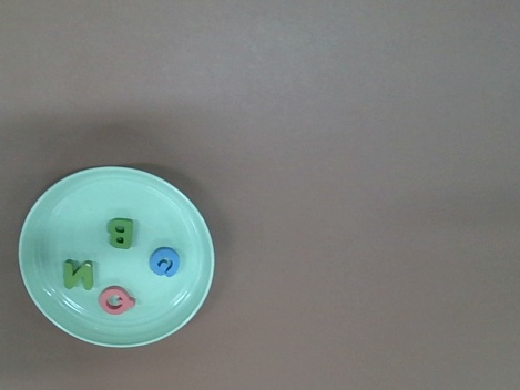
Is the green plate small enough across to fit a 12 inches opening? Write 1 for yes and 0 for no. 1
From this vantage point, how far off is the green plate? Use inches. 17.5
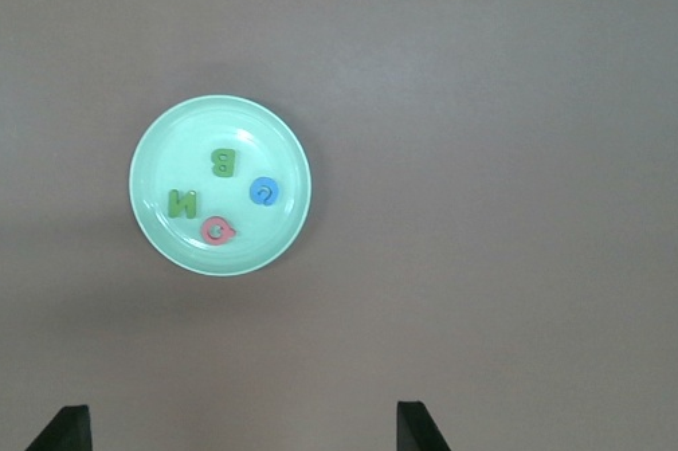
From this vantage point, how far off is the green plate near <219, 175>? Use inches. 23.1
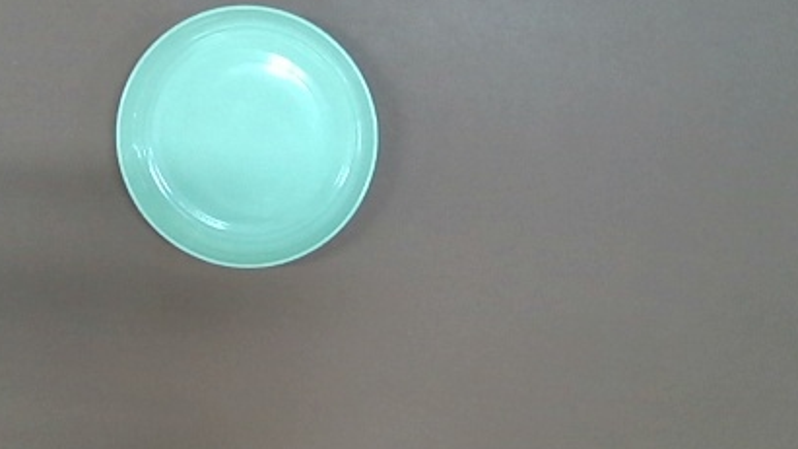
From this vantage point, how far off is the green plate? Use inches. 23.2
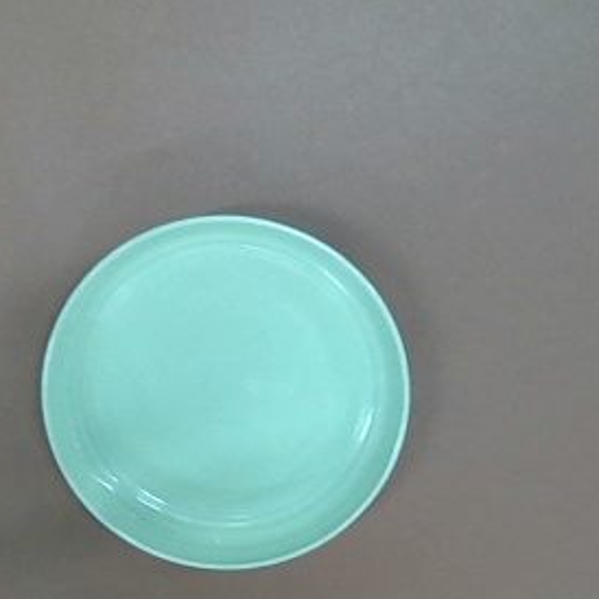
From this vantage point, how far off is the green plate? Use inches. 18.7
